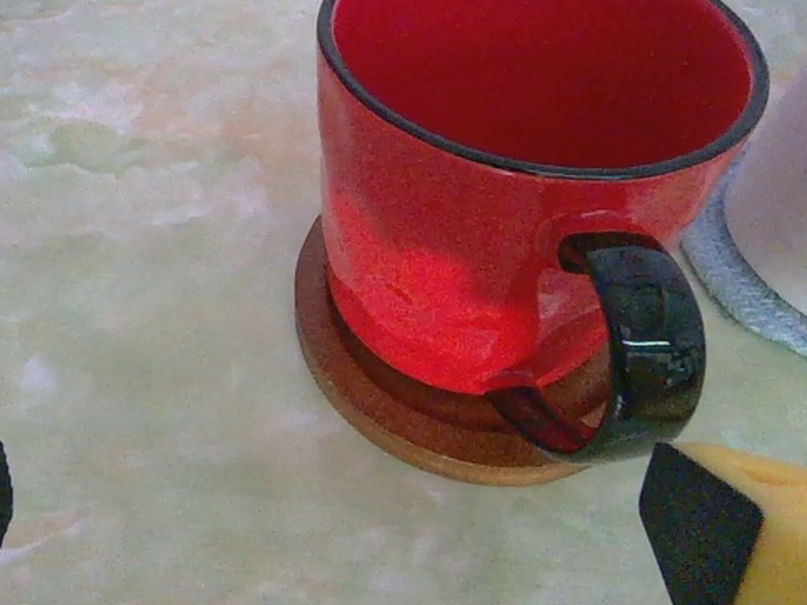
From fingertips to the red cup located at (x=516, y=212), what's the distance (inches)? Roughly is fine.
approximately 2 inches

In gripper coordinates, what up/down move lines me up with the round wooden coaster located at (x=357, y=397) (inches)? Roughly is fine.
down: 2 inches

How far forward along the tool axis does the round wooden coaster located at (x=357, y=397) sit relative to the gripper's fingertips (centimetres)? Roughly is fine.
approximately 6 centimetres

